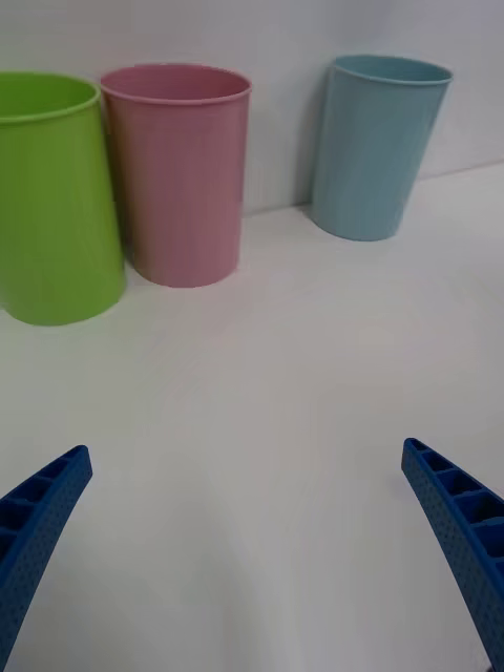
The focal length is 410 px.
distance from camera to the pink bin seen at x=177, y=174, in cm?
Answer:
43.6 centimeters
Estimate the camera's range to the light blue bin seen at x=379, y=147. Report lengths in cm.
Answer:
55.2 centimeters
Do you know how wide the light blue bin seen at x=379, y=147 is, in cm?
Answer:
15.5 centimeters
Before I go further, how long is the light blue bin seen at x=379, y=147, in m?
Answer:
0.271 meters
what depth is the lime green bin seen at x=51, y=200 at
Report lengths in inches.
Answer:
15.1 inches
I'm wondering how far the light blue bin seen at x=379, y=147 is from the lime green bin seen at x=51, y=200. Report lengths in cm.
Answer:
41.7 centimeters
